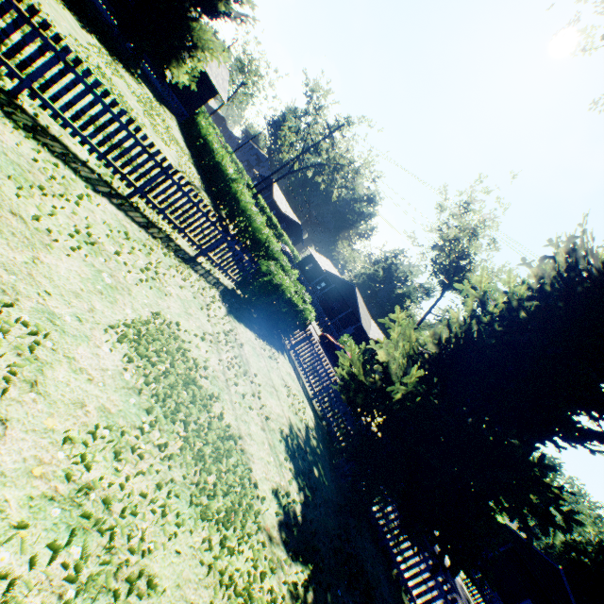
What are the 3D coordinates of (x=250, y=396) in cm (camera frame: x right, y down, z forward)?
(-120, 222, 707)

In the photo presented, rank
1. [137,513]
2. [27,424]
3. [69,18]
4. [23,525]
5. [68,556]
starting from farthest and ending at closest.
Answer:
[69,18], [137,513], [27,424], [68,556], [23,525]

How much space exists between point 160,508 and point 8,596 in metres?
1.49

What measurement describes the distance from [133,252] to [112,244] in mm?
462

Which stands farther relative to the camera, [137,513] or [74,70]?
[74,70]

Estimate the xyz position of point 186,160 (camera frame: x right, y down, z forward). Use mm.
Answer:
(-7172, -8752, 18734)

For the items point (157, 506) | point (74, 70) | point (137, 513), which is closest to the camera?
point (137, 513)

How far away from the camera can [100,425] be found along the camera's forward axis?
10.5ft

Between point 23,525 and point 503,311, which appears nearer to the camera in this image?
point 23,525

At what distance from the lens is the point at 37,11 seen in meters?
4.98

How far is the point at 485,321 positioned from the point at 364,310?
36.1 m

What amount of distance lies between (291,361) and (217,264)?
5.23 meters

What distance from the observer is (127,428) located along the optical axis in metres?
3.56

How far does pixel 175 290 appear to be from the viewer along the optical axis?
683cm

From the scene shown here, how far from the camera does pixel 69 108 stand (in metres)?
5.95

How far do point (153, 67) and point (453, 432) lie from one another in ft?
107

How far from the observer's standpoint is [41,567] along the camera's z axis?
221cm

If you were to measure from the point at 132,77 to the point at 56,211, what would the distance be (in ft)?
66.4

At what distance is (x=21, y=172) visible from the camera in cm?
450

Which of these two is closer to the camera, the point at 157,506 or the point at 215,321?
the point at 157,506

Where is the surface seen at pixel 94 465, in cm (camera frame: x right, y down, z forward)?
(-204, 161, 297)

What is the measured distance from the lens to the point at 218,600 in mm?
3318

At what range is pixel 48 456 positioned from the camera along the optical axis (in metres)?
2.66
